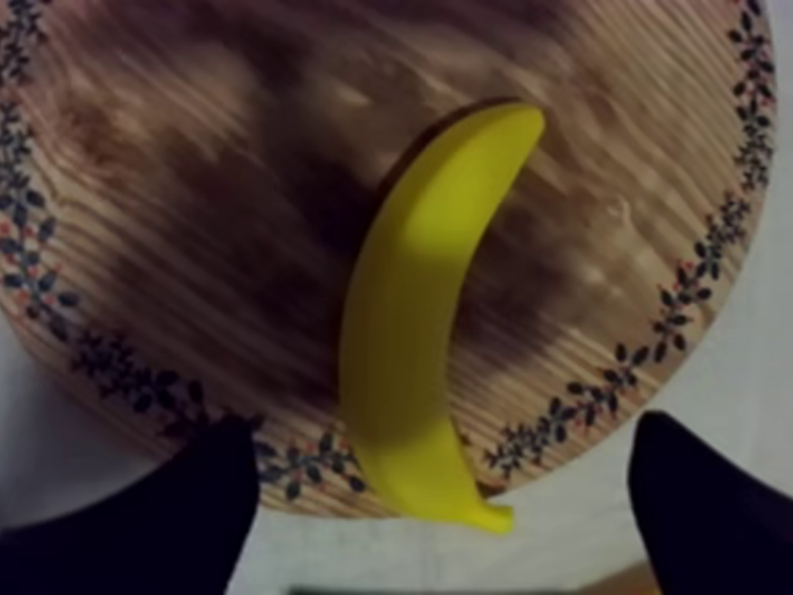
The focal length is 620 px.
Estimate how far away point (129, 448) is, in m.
0.181
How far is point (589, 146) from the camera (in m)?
0.211
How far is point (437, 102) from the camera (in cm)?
19.0
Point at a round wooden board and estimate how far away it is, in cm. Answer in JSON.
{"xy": [159, 176], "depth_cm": 16.5}
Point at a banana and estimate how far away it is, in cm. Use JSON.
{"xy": [418, 341], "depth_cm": 17.1}
